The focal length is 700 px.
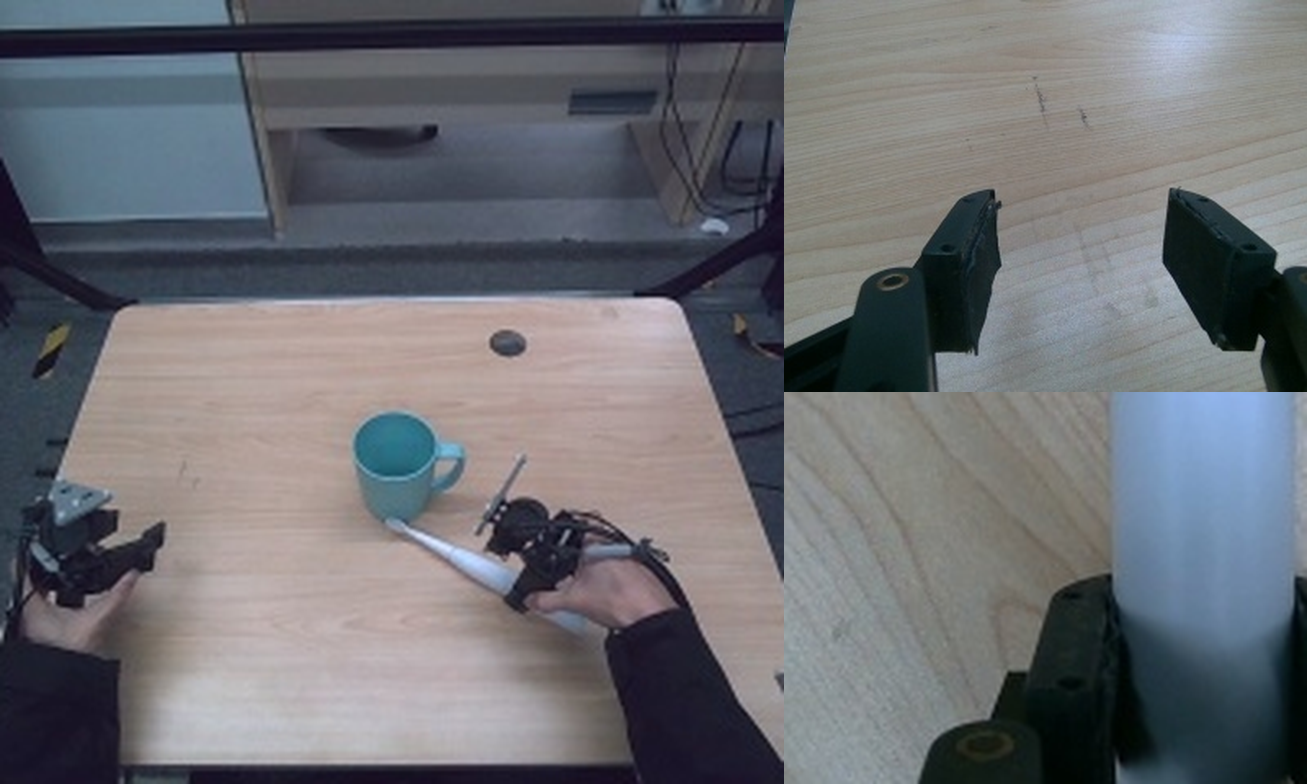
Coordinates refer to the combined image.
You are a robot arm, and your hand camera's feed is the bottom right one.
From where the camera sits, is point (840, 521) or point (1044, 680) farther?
point (840, 521)

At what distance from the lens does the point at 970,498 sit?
111 millimetres

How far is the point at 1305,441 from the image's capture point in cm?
10.0

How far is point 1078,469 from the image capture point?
4.24 inches

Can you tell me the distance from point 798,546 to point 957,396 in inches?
1.40

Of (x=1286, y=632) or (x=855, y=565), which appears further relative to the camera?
(x=855, y=565)

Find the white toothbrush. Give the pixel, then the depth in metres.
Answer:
(1200, 495), 0.080 metres

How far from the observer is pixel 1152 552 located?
83mm

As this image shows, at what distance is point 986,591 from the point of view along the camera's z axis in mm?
113

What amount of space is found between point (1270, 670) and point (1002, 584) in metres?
0.05

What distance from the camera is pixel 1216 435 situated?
7.9cm

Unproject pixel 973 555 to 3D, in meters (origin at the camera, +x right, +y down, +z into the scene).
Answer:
(-0.011, -0.005, 0.113)

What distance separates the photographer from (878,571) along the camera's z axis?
0.12 meters

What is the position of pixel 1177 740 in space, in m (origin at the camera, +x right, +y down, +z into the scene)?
(0.016, 0.019, 0.084)

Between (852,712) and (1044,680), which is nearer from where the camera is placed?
(1044,680)

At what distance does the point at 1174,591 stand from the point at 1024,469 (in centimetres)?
3.8

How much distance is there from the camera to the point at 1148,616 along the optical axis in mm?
85

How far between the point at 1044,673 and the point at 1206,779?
0.086ft
